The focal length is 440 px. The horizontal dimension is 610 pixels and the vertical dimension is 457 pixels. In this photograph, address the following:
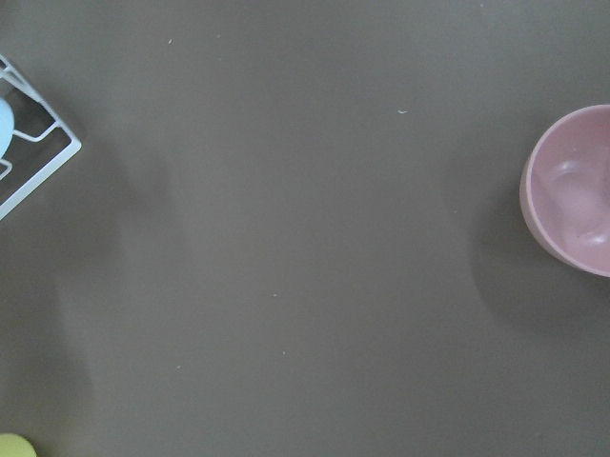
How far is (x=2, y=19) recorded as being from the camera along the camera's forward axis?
0.429 m

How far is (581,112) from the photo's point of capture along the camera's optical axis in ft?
1.176

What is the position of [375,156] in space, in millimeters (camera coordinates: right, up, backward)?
(63, 67, -399)

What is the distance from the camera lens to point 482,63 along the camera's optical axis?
0.408 metres

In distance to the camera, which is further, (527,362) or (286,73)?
(286,73)

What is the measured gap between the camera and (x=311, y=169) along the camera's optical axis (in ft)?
1.308

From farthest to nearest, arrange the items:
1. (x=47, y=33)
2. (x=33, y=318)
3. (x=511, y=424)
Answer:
(x=47, y=33) > (x=33, y=318) > (x=511, y=424)

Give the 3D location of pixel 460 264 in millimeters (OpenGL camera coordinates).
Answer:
(134, -29, -383)

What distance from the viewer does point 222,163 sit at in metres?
0.402

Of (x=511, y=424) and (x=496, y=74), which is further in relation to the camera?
(x=496, y=74)

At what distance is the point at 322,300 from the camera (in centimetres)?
38.2

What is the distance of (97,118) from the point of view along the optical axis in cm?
41.2

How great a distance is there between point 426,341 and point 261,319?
0.141 m

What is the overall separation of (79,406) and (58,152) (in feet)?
0.741

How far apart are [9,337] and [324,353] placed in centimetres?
27.5

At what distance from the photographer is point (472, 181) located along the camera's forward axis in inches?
15.47

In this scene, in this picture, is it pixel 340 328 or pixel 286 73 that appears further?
pixel 286 73

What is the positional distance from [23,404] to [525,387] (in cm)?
42.3

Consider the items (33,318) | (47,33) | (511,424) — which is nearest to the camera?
(511,424)

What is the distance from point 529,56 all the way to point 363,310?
28.0 centimetres

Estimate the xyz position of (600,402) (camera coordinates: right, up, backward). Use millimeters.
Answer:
(243, -141, -363)

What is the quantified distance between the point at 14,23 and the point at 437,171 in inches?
16.91

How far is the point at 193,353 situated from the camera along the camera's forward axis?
1.241 feet
